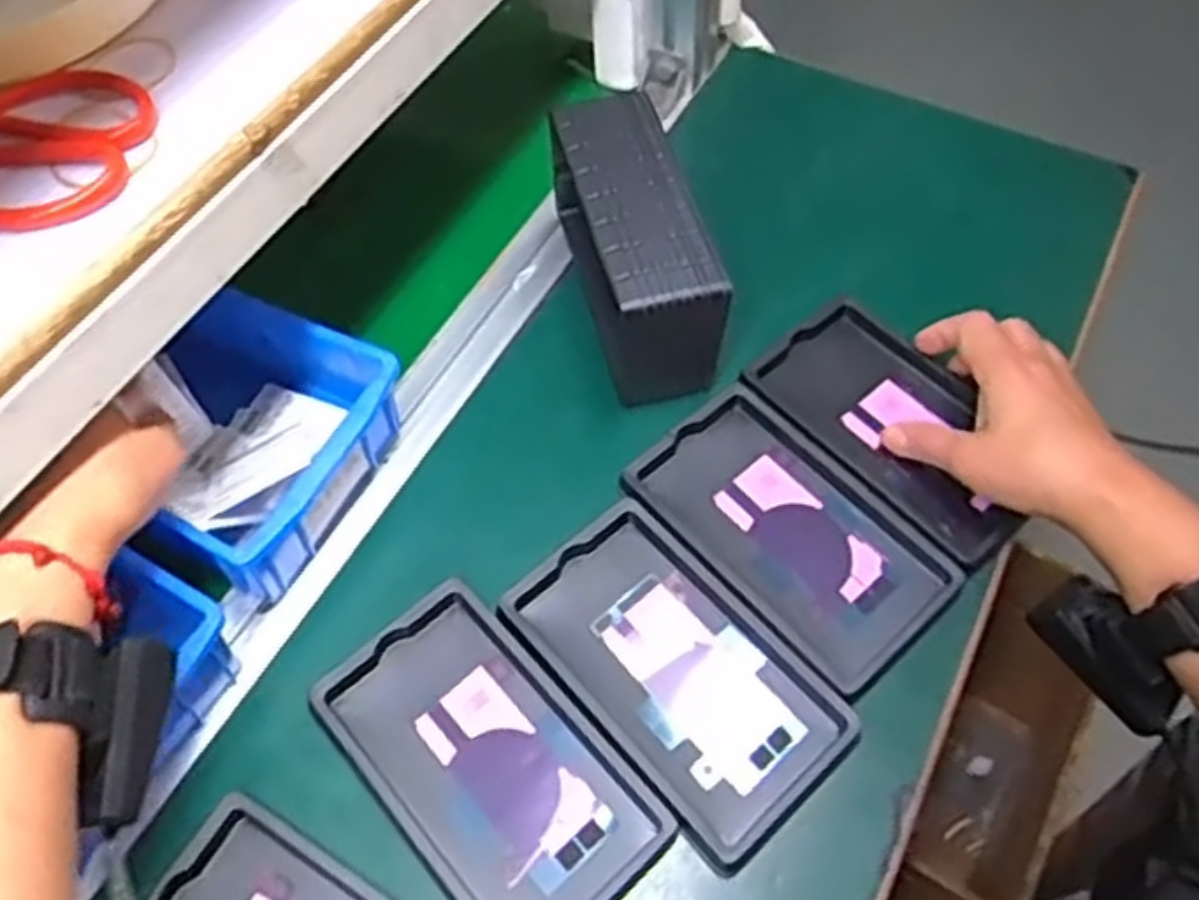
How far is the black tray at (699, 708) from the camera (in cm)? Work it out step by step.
Edge pixels: (551, 557), (799, 804)
Physical size ≈ 17.0 cm
Apparent size = sqrt((799 - 551)^2 + (804 - 557)^2) = 350 px
Focal length ≈ 1060 px
Distance from the camera = focal length * physical size / apparent size = 1060 * 17.0 / 350 = 51.5 cm
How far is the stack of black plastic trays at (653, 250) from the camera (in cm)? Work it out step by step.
Edge pixels: (593, 96), (690, 397)
Physical size ≈ 18.5 cm
Apparent size = sqrt((690 - 593)^2 + (397 - 96)^2) = 316 px
Distance from the camera = focal length * physical size / apparent size = 1060 * 18.5 / 316 = 62.1 cm
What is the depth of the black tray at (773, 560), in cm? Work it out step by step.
Edge pixels: (681, 426), (909, 645)
Physical size ≈ 16.6 cm
Apparent size = sqrt((909 - 681)^2 + (645 - 426)^2) = 316 px
Distance from the camera = focal length * physical size / apparent size = 1060 * 16.6 / 316 = 55.7 cm
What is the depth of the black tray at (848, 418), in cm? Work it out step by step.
Edge pixels: (790, 334), (1019, 526)
Physical size ≈ 16.6 cm
Apparent size = sqrt((1019 - 790)^2 + (526 - 334)^2) = 299 px
Distance from the camera = focal length * physical size / apparent size = 1060 * 16.6 / 299 = 58.8 cm
